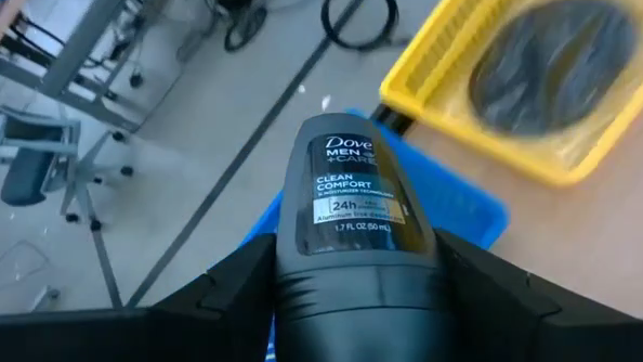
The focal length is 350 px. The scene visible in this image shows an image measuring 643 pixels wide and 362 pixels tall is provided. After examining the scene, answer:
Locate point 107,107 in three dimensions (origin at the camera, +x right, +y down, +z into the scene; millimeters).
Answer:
(-1551, -530, 2532)

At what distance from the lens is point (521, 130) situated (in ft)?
0.678

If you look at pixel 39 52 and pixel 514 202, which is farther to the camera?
pixel 39 52

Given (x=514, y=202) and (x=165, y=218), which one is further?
(x=165, y=218)

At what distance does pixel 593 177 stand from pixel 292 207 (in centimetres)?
17.8

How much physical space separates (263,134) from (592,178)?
1486mm

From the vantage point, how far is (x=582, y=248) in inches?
7.07

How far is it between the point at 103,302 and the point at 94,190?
33.38 inches

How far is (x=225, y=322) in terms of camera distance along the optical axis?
0.061 m

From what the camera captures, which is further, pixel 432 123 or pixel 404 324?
pixel 432 123

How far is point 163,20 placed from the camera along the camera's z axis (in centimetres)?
263.3

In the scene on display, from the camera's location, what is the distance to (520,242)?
196 mm

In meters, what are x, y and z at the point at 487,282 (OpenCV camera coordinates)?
(0.036, 0.022, 0.075)

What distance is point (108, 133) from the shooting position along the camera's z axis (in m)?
2.494

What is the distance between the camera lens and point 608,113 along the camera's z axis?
0.191 meters

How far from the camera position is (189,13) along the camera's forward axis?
7.979 feet

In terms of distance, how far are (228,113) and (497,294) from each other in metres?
1.851
